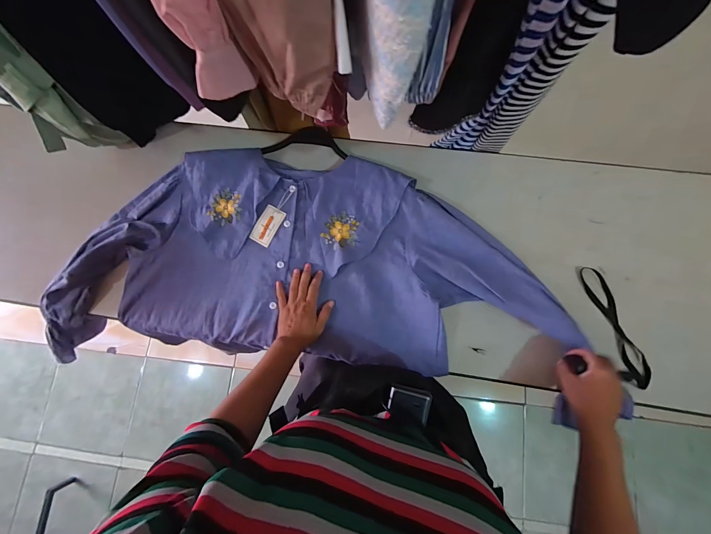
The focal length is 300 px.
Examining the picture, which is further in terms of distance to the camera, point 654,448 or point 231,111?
point 654,448

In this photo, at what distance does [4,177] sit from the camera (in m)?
0.761

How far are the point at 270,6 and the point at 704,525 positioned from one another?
1919 mm

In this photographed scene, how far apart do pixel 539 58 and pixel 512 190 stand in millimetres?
296

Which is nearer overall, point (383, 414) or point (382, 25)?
point (382, 25)

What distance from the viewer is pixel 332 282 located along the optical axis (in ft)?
1.923

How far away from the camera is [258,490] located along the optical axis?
24.0cm

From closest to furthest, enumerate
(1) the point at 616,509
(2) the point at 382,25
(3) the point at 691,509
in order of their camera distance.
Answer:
(2) the point at 382,25
(1) the point at 616,509
(3) the point at 691,509

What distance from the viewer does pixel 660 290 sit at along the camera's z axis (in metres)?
0.568

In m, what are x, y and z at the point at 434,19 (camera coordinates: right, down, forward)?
(0.070, -0.218, 0.265)

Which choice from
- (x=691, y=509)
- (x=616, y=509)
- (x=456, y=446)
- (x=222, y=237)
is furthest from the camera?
(x=691, y=509)

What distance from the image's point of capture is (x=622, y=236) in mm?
586

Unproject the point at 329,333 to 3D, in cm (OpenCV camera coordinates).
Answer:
(-5.0, 12.6, 57.3)

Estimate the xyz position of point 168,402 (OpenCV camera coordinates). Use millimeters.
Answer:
(-830, 601, 1337)

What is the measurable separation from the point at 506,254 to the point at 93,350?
161.7 centimetres

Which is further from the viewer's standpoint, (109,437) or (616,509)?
(109,437)

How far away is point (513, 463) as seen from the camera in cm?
120.7

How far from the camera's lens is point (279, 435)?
29.1cm

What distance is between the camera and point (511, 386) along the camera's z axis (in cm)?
124.0

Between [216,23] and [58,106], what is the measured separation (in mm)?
286

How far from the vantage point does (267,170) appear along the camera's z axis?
631 millimetres

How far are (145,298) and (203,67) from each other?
19.40 inches

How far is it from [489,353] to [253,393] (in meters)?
0.418
